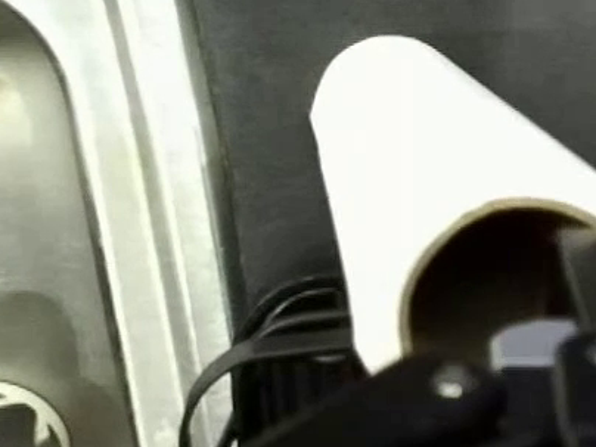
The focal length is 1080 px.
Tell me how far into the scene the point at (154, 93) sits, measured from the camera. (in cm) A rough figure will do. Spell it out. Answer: Thirty-seven centimetres
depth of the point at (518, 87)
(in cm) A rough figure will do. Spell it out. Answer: Thirty-seven centimetres
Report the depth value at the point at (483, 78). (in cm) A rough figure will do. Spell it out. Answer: Thirty-seven centimetres
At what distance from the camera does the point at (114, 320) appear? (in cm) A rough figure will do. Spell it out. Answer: Thirty-nine centimetres
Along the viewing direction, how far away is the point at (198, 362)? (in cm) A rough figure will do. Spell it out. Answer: Thirty-nine centimetres
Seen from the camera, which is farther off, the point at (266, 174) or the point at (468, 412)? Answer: The point at (266, 174)
